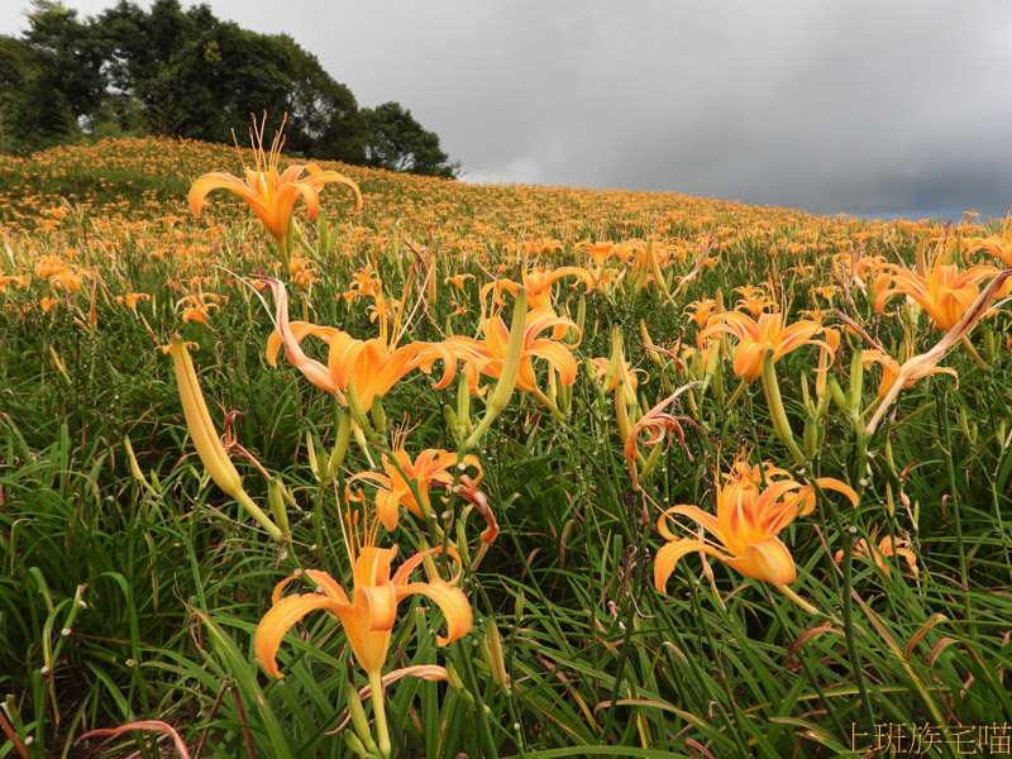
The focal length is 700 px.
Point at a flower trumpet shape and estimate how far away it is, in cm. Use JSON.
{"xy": [362, 602], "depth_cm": 32.0}
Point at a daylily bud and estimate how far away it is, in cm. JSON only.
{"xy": [210, 437], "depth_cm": 34.5}
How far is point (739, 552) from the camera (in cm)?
39.4
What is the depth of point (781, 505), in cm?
38.9
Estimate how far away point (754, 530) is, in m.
0.390
